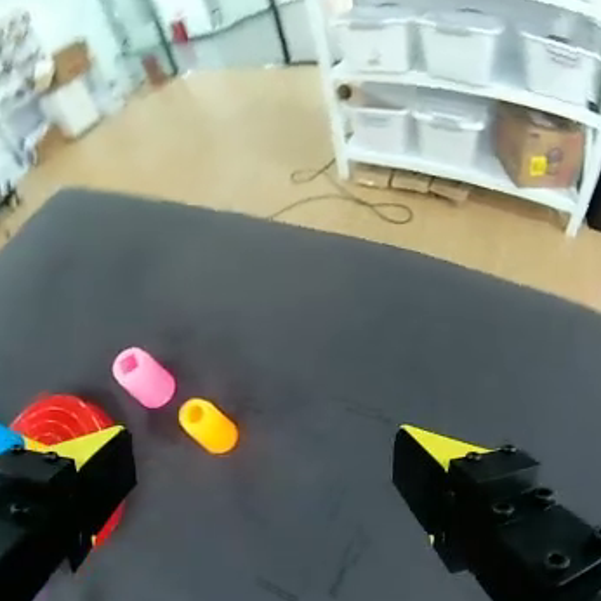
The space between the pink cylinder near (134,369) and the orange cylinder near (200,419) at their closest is 5.0 centimetres.
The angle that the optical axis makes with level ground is 52°.
